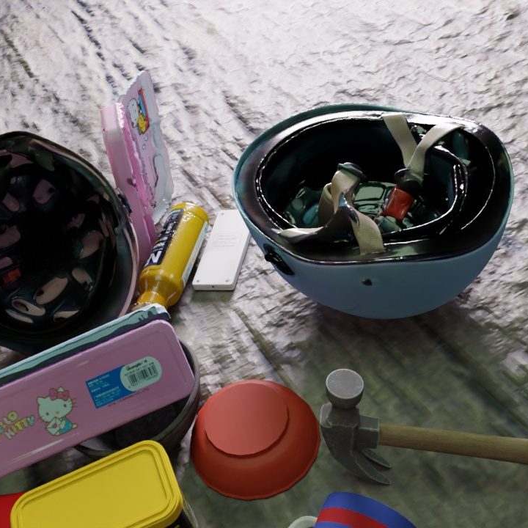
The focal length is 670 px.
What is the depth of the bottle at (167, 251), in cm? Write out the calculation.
Edges: (193, 203), (152, 303)
Physical size ≈ 12.8 cm
Apparent size = √((193 - 152)² + (303 - 203)²) = 108 px
Distance from the camera = focal length × physical size / apparent size = 670 × 12.8 / 108 = 79.4 cm
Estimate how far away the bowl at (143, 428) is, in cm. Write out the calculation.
Edges: (85, 455), (191, 349)
Physical size ≈ 14.5 cm
Apparent size = √((191 - 85)² + (455 - 349)²) = 150 px
Distance from the camera = focal length × physical size / apparent size = 670 × 14.5 / 150 = 64.8 cm
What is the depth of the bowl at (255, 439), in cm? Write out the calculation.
Edges: (190, 441), (320, 441)
Physical size ≈ 11.8 cm
Apparent size = 320 - 190 = 130 px
Distance from the camera = focal length × physical size / apparent size = 670 × 11.8 / 130 = 60.8 cm
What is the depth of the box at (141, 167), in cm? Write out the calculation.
Edges: (146, 71), (140, 263)
Physical size ≈ 23.7 cm
Apparent size = √((146 - 140)² + (263 - 71)²) = 192 px
Distance from the camera = focal length × physical size / apparent size = 670 × 23.7 / 192 = 82.7 cm
